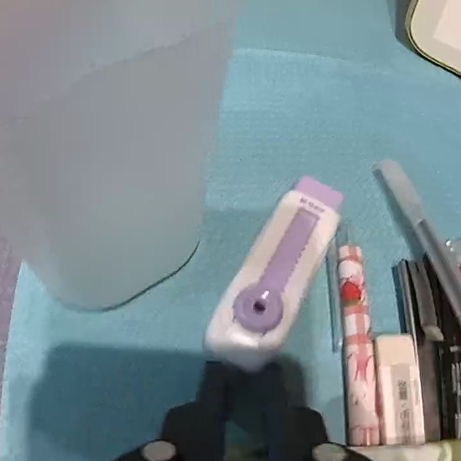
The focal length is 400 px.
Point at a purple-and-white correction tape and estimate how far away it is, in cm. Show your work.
Pixel: (269, 281)
Opposite edges: (244, 258), (307, 290)
Span in the image = sqrt((307 - 244)^2 + (290 - 258)^2) = 71 px
Physical span: about 2.5 cm
Depth = focal length * physical span / span in the image = 400 * 2.5 / 71 = 14.1 cm
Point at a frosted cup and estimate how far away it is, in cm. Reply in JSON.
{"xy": [67, 125], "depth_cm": 5.9}
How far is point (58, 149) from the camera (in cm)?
6.2
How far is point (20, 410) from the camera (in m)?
0.115
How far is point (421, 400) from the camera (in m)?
0.128
